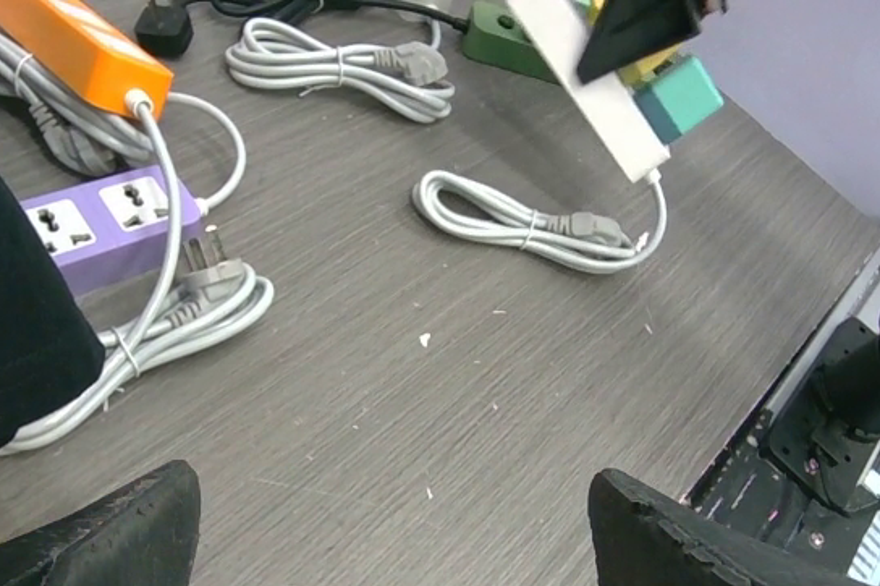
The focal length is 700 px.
Prompt: Quick check: is the teal outlet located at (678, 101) left or right of the hand in the frame?
Response: right

Prompt: Is the power strip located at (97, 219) at a distance of more than 20 inches from the gripper's fingertips, in a straight line?
Response: no

Prompt: From what you can see on screen, is the teal outlet up or down from the power strip?
Response: up

